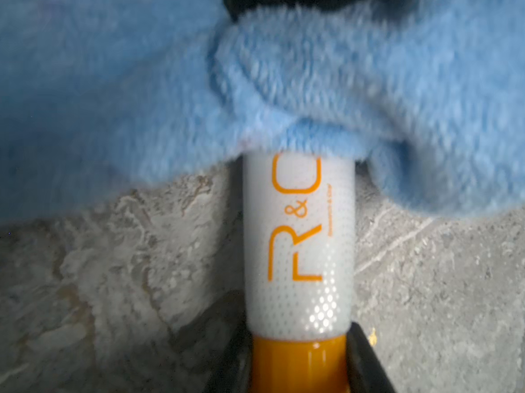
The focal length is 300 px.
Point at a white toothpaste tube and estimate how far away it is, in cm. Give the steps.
Location: (297, 189)
Opposite edges: (246, 295), (352, 294)
Span in the image = √((352 − 246)² + (295 − 294)²) = 106 px
True span ≈ 3.0 cm
Depth = focal length × true span / span in the image = 300 × 3.0 / 106 = 8.5 cm
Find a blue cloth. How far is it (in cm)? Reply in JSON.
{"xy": [39, 11], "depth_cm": 8.1}
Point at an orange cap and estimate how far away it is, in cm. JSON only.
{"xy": [301, 388], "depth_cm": 7.5}
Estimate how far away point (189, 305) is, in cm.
9.7
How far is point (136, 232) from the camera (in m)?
0.10
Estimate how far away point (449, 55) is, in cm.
6.2
